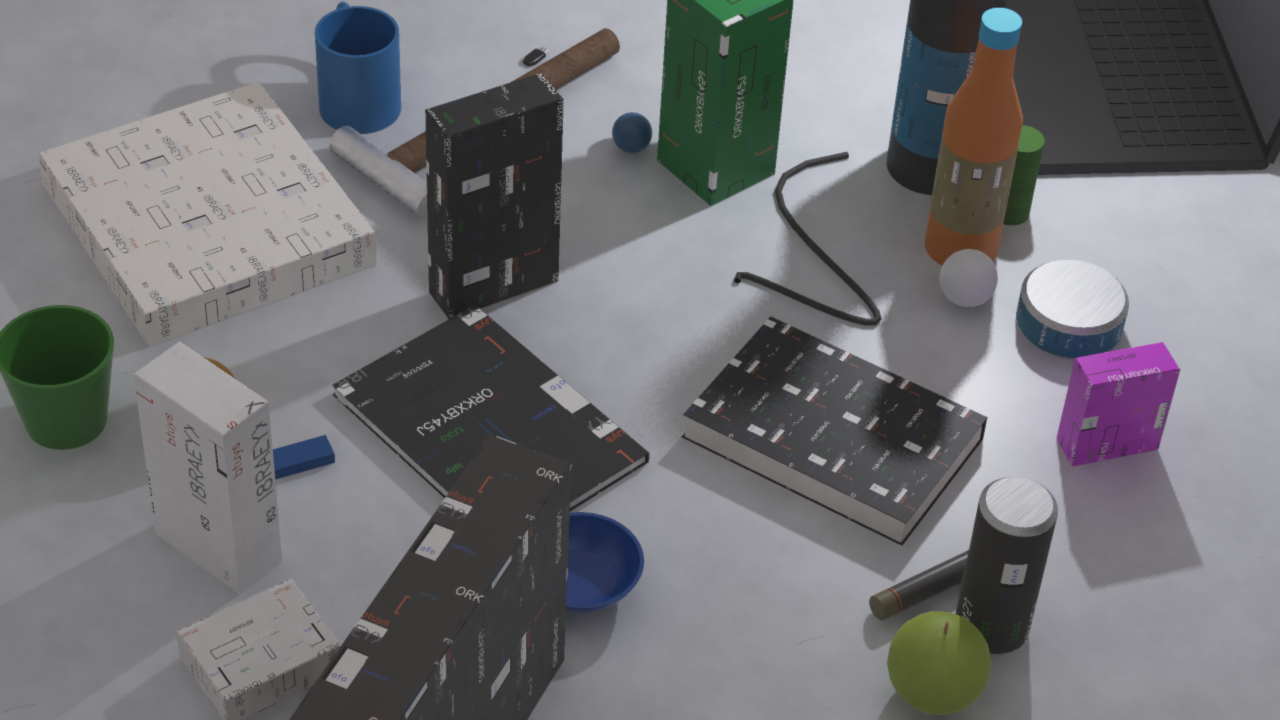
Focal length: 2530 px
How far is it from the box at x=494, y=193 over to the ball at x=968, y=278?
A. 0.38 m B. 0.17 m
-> A.
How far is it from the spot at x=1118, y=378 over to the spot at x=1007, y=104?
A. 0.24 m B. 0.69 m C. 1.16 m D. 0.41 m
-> A.
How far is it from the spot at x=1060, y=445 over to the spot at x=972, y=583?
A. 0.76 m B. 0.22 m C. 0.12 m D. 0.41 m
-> B.
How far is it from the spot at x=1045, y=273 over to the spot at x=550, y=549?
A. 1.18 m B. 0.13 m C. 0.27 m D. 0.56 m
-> D.
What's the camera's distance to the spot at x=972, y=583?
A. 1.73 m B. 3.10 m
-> A.
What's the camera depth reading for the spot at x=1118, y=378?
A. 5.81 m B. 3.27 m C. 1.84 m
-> C.
